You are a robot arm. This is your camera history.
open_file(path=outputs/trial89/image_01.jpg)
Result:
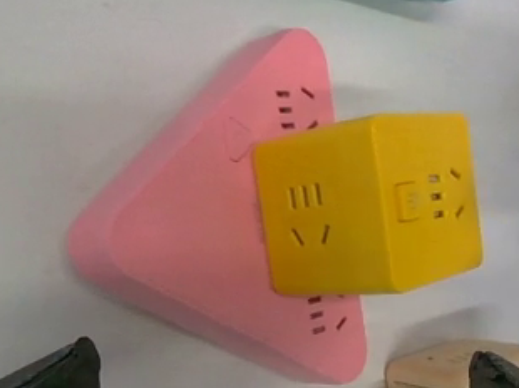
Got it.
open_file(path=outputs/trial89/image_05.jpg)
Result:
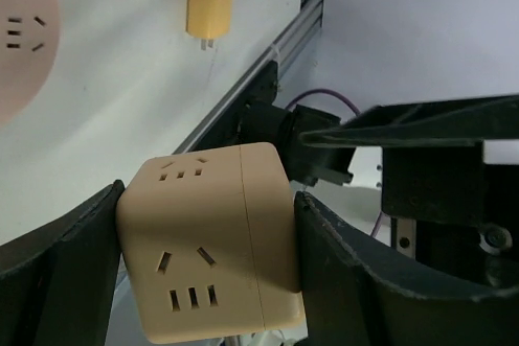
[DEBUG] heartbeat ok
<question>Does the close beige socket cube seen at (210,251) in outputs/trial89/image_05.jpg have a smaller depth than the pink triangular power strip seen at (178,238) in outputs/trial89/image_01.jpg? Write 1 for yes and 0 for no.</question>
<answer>1</answer>
